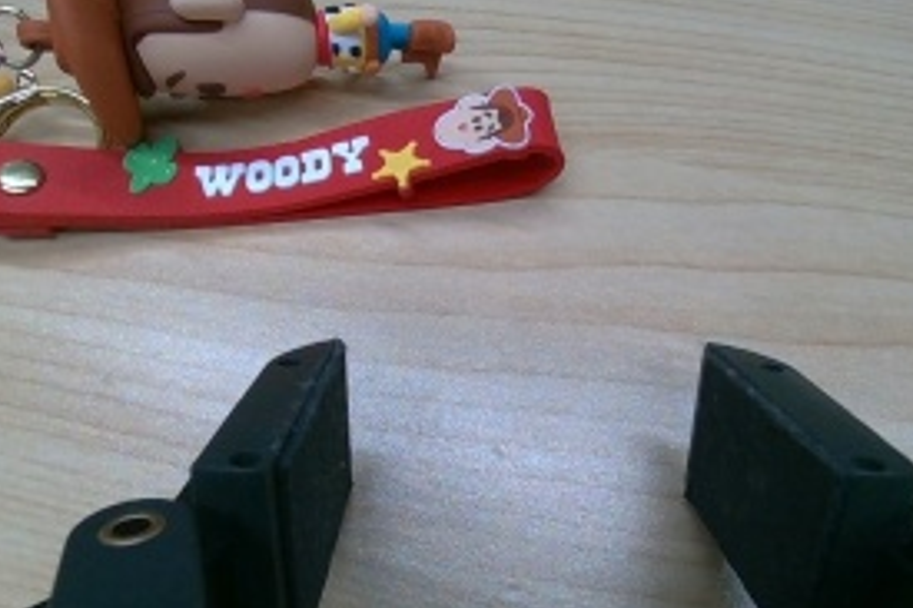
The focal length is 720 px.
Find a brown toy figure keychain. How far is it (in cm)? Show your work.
Position in the image: (177, 34)
Edge pixels: (58, 61), (439, 61)
Span in the image = 439 - 58 = 381 px
Physical span ≈ 7.0 cm
Depth = focal length * physical span / span in the image = 720 * 7.0 / 381 = 13.2 cm
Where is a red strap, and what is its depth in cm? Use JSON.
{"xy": [453, 151], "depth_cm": 12.7}
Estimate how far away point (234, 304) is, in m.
0.12
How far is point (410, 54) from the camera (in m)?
0.15
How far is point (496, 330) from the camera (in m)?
0.12
